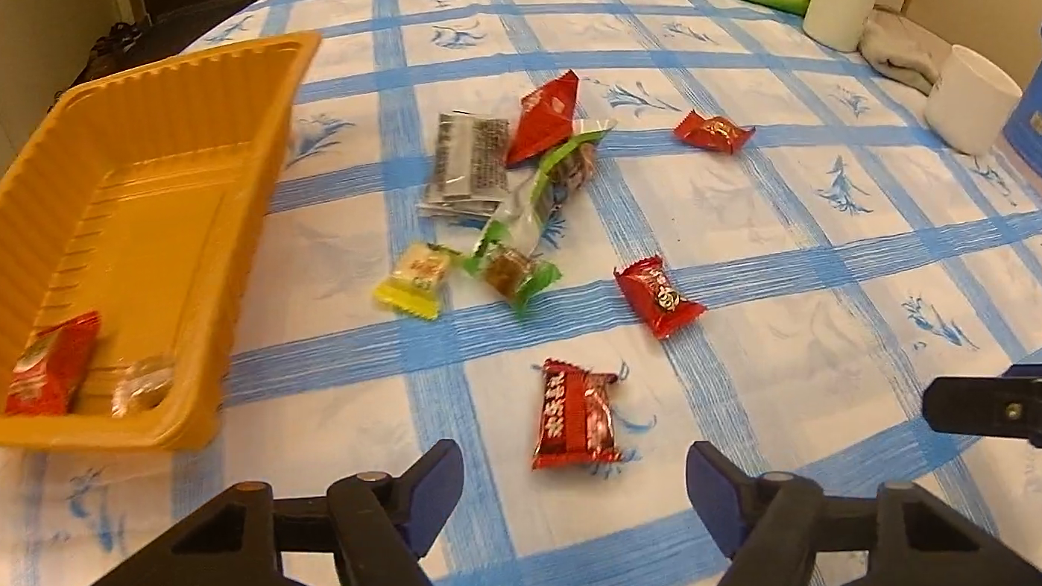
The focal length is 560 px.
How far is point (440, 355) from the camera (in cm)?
23.9
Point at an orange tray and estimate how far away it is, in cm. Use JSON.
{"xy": [132, 205], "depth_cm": 27.4}
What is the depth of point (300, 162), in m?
0.31
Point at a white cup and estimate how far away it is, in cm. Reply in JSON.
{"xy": [972, 101], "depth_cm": 38.3}
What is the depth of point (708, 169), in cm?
34.1
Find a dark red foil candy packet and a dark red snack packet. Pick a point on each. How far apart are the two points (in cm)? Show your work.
Dark red foil candy packet: pixel (575, 417), depth ≈ 21.2 cm
Dark red snack packet: pixel (645, 285), depth ≈ 25.3 cm
Difference in the image plane ≈ 6.2 cm
Depth difference = 25.3 - 21.2 = 4.1 cm
Distance = √(difference in the image plane² + depth difference²) = √(6.2² + 4.1²) = 7.4 cm
